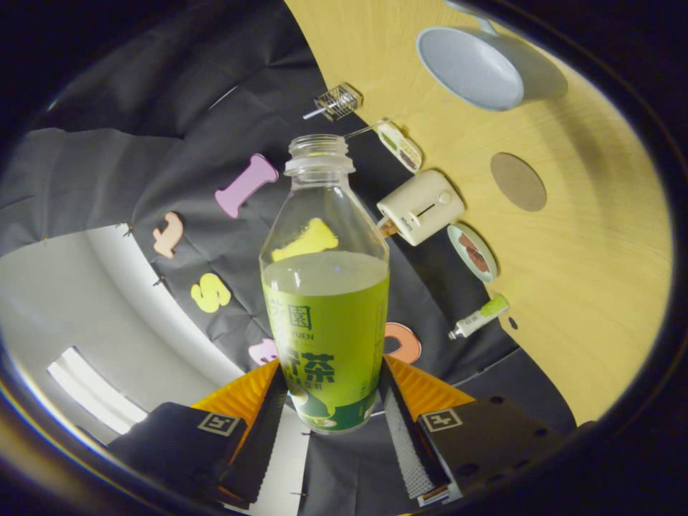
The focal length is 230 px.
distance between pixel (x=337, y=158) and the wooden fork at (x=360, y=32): Not in the image.
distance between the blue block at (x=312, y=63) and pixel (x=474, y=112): No blue block in this image.
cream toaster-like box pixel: (x=420, y=206)
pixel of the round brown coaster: (x=518, y=181)
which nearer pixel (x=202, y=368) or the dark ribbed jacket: No dark ribbed jacket in this image.
